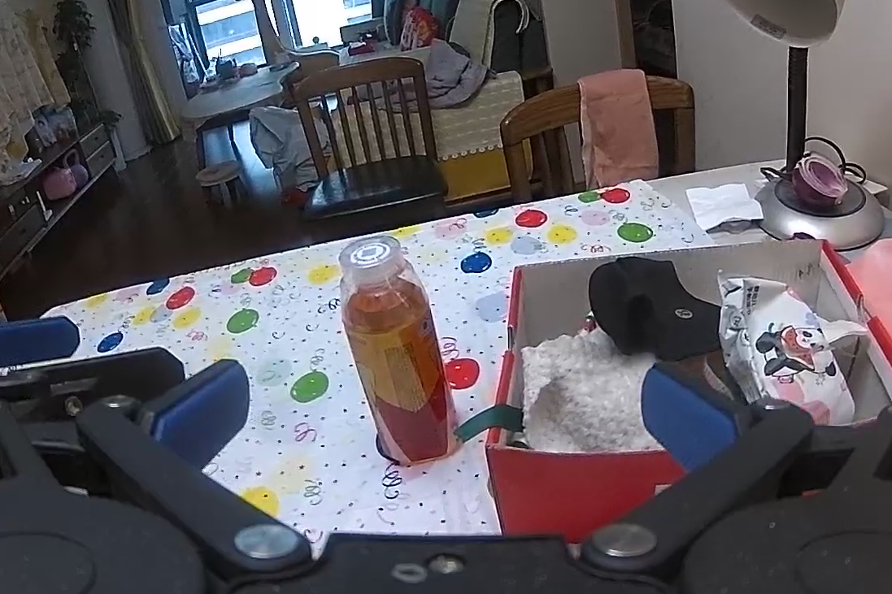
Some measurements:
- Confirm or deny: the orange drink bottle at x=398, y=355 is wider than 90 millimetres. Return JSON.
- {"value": false}
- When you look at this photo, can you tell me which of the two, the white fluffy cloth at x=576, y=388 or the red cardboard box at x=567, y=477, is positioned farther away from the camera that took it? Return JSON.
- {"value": "white fluffy cloth"}
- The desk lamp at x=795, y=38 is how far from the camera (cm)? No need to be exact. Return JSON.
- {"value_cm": 50}
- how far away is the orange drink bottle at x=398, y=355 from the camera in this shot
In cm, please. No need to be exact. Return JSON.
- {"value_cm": 43}
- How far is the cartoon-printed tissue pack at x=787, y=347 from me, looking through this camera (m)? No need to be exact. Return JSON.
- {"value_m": 0.34}
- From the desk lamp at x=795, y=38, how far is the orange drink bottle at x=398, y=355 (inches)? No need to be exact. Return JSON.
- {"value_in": 18}
